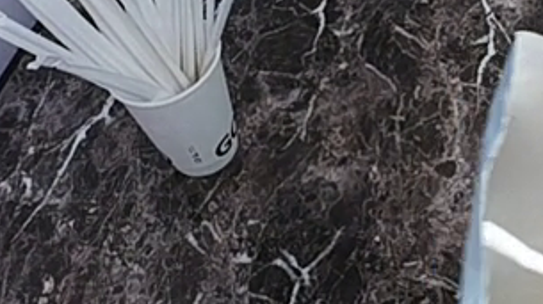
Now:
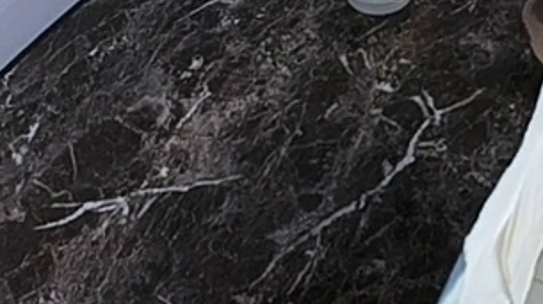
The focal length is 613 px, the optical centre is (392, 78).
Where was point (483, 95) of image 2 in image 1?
[343, 235]
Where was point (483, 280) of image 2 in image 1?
moved
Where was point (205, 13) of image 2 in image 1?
[38, 221]
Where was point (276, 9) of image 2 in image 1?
[106, 197]
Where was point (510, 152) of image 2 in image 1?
[390, 291]
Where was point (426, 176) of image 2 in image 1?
out of view
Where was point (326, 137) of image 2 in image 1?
out of view
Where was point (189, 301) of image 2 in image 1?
out of view
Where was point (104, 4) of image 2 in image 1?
out of view
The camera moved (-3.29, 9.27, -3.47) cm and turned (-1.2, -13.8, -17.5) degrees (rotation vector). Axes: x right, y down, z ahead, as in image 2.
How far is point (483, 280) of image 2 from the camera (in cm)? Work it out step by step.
Same point in image 1: it moved, so can't triangulate
Depth ≈ 11.9 cm
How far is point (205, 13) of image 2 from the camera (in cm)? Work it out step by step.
Same point in image 1: (38, 221)
Lens distortion: too large to triangulate
Depth ≈ 54.8 cm
